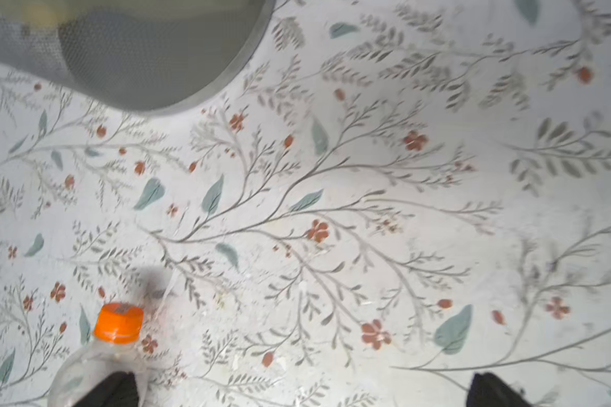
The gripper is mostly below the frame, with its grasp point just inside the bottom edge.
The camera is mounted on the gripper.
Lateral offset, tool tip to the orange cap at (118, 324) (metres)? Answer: Roughly 0.133 metres left for the orange cap at (118, 324).
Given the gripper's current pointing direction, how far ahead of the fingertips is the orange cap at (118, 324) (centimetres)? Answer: 11.8 centimetres forward.
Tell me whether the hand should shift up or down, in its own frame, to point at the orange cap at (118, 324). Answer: In the gripper's frame, pointing straight at the orange cap at (118, 324) requires the gripper to move down.
